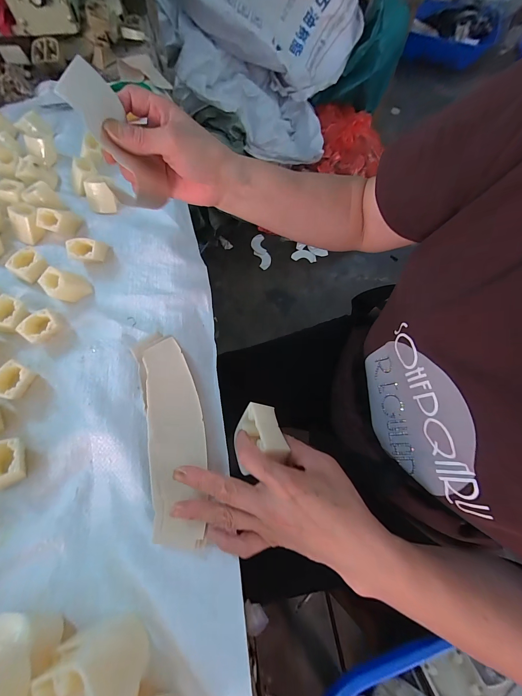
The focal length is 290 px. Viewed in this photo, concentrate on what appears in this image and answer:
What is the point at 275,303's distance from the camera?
1184 millimetres

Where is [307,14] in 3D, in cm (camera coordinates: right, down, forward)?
(16.1, -119.5, 98.1)

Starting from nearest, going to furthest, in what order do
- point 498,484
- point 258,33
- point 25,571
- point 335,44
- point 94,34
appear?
point 498,484 → point 25,571 → point 94,34 → point 258,33 → point 335,44

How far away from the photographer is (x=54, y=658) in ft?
0.682

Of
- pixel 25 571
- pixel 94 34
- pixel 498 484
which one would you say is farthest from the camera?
pixel 94 34

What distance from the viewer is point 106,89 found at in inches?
8.51

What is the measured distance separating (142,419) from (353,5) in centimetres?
158.9

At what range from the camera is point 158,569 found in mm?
252

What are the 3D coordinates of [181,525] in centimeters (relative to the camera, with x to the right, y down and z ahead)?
(-6.9, 14.9, 24.6)

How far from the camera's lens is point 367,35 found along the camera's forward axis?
3.428 ft

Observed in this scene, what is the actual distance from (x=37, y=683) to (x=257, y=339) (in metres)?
0.999

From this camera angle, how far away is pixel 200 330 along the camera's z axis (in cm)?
34.6

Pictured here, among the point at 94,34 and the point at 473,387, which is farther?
the point at 94,34

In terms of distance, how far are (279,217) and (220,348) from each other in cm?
80.5

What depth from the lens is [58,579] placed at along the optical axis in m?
0.246

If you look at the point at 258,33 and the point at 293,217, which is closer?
the point at 293,217

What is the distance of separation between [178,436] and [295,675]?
2.935ft

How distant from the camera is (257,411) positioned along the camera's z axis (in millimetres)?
277

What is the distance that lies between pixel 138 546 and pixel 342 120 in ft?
4.697

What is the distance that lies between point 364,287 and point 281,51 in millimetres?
861

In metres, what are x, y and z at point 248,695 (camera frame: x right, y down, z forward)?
(-0.011, 0.253, 0.223)

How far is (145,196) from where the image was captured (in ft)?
0.863

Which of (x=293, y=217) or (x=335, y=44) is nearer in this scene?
(x=293, y=217)
